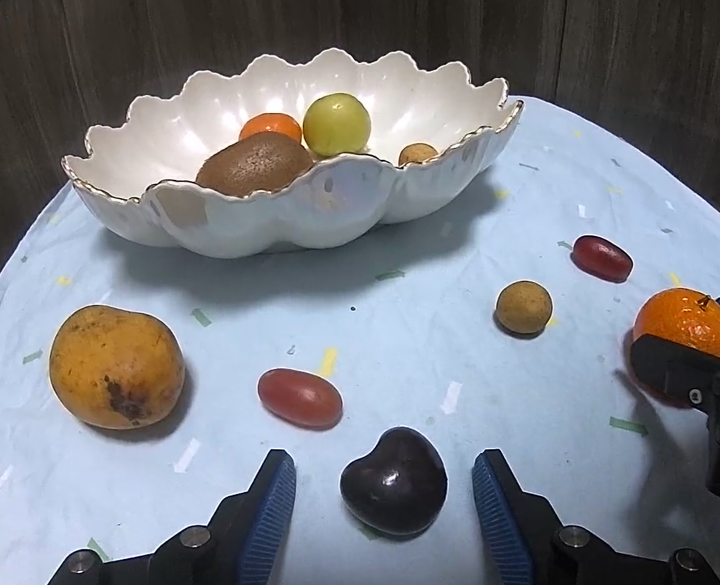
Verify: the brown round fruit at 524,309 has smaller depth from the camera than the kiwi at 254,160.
yes
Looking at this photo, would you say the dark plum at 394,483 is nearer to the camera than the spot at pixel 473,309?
yes
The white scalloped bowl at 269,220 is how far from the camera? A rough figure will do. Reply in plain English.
It's 154 millimetres away.
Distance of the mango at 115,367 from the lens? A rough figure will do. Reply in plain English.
Somewhere near 116 millimetres.
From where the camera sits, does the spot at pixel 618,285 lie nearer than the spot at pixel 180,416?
no
